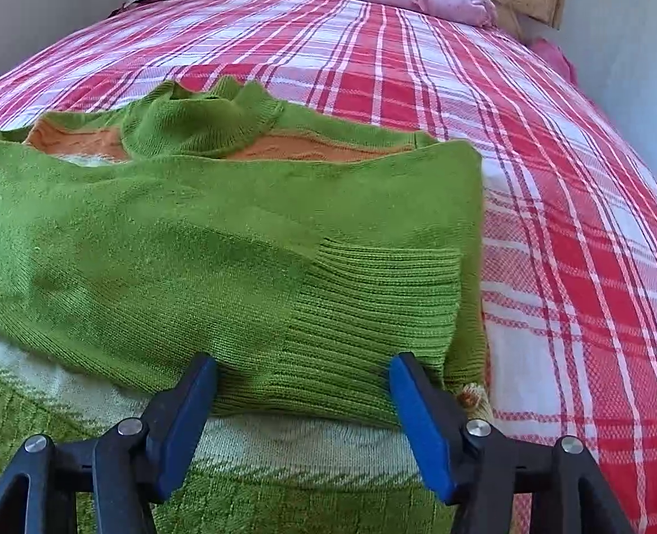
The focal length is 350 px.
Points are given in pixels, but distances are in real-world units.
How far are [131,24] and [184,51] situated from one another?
50.1cm

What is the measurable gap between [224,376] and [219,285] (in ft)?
0.12

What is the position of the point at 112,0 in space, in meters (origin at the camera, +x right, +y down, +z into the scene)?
(-1.141, -1.477, 1.169)

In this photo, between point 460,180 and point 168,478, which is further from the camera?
point 460,180

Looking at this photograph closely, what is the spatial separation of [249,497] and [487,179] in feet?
0.81

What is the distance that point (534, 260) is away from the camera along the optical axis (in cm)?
18.4

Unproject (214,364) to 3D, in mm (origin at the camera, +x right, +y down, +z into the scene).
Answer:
(-37, 32, 104)

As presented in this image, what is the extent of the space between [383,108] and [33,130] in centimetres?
32.6

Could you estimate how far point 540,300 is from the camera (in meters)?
0.17

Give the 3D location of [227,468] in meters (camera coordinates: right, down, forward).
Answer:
(-0.031, 0.064, 0.092)

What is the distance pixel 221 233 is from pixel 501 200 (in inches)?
7.39

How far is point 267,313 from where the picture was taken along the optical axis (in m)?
0.12

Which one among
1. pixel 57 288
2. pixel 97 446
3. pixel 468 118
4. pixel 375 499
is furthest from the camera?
pixel 468 118

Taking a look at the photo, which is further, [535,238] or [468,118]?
[468,118]

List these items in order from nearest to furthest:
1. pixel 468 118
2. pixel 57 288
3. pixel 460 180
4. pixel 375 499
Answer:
pixel 375 499, pixel 57 288, pixel 460 180, pixel 468 118

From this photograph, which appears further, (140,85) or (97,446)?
(140,85)

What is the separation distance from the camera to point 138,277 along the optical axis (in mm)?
125

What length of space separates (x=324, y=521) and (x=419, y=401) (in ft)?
0.16

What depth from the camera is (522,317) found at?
155 millimetres

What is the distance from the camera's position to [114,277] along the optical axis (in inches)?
4.84

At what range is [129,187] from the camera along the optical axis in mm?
156

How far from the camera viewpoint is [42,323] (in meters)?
0.10

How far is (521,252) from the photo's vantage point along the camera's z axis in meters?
0.19
